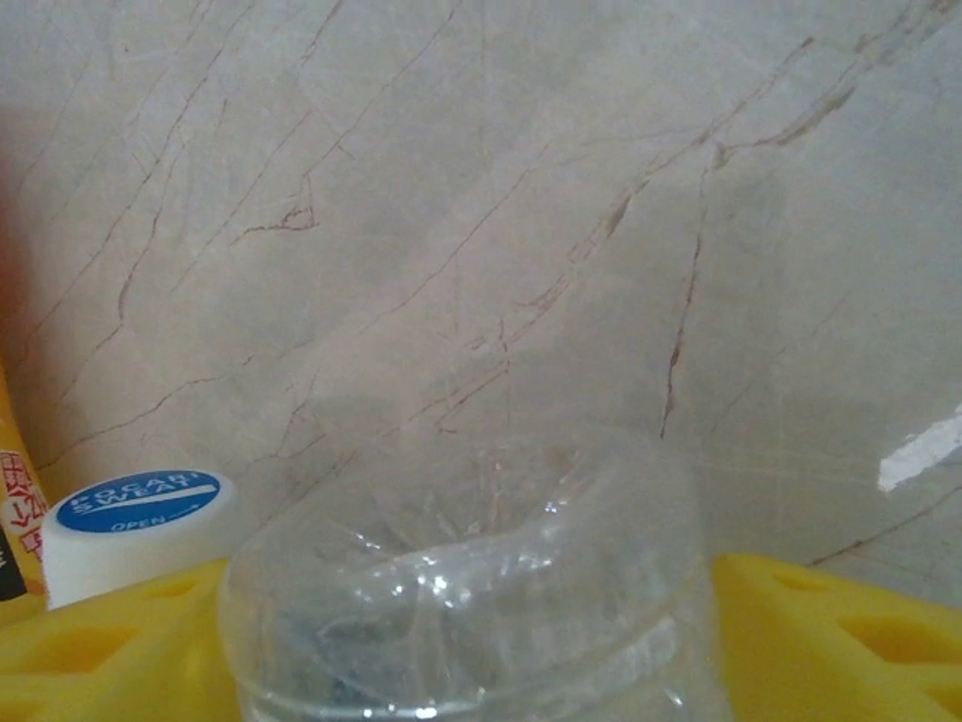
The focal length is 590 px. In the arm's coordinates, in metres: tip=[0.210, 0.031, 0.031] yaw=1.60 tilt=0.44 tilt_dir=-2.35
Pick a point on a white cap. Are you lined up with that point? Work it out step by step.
White cap: pixel (128, 530)
Where the gripper would land: (502, 556)
Gap right in the picture: about -0.051 m
Gap up in the picture: about 0.010 m
Picture right, in the arm's axes = (cos(yaw), sin(yaw)) = (cos(1.60), sin(1.60)) = (-0.029, 1.000)
Picture up, in the arm's axes = (-sin(yaw), cos(yaw)) = (-1.000, -0.029)
Move = gap right * picture right + gap up * picture up = -0.051 * (-0.029, 1.000) + 0.010 * (-1.000, -0.029) = (-0.009, -0.051) m
New position = tip + move = (0.210, 0.031) + (-0.009, -0.051) = (0.201, -0.020) m
Distance to move = sqrt((-0.009)^2 + (-0.051)^2) = 0.052 m
Lined up (within 0.02 m)? 0.052 >= 0.02, so no
